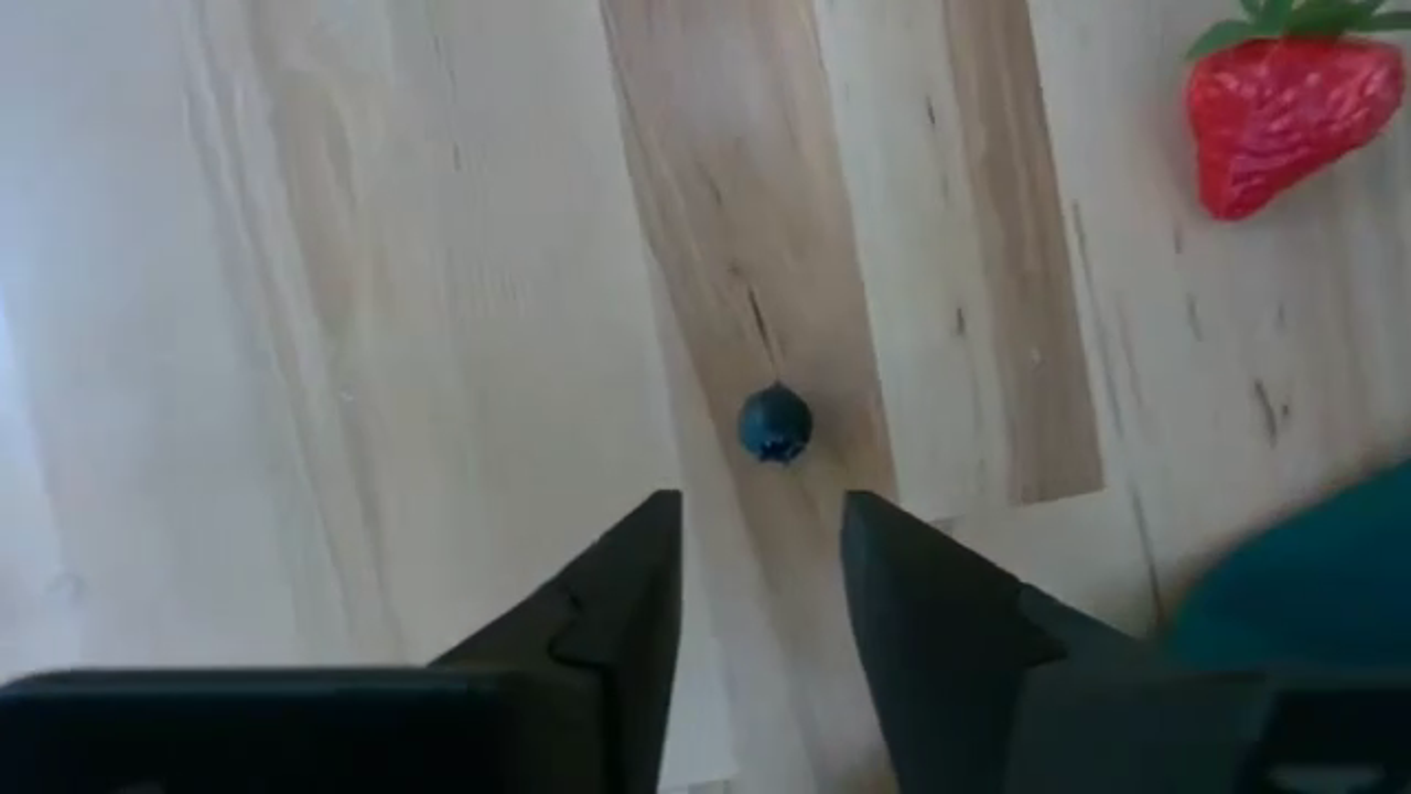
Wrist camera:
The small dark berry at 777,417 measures 1.4 centimeters across.
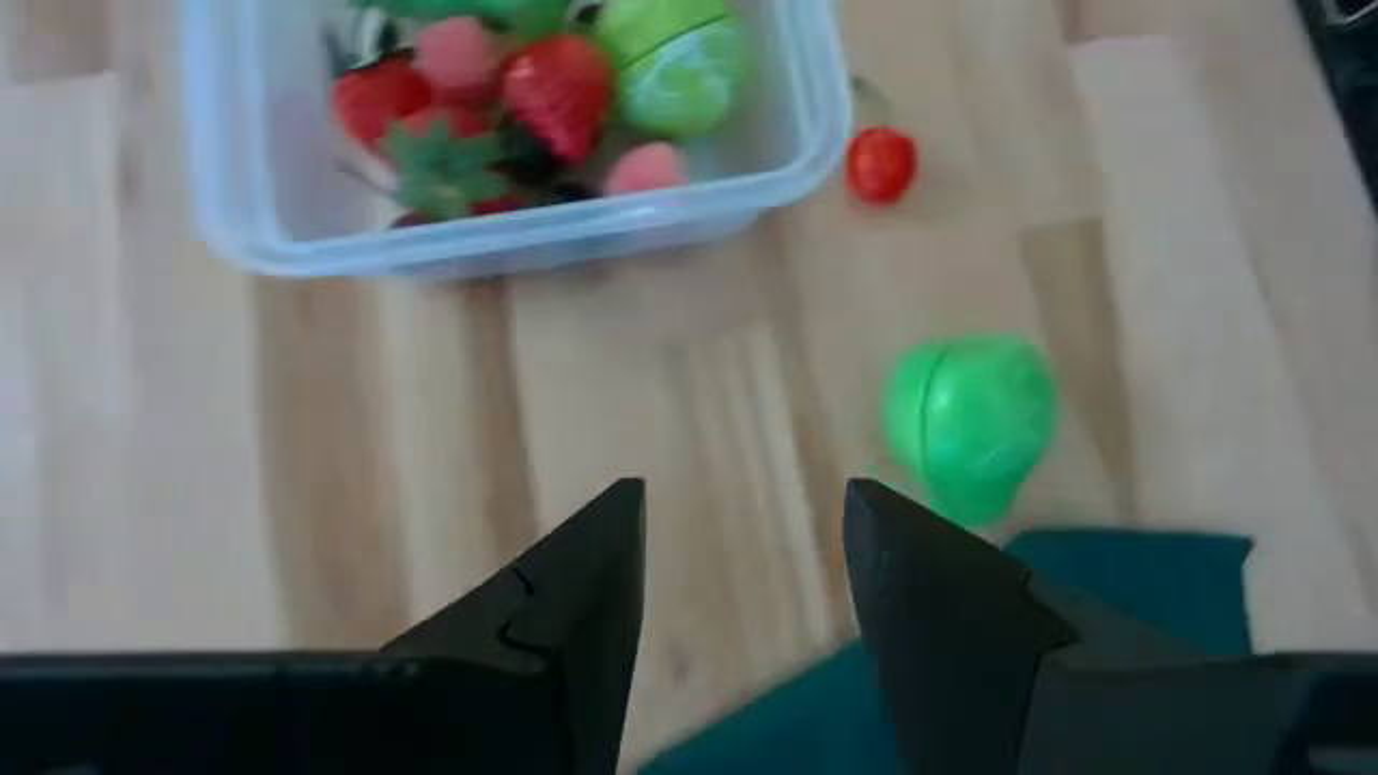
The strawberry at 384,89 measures 3.2 centimeters across.
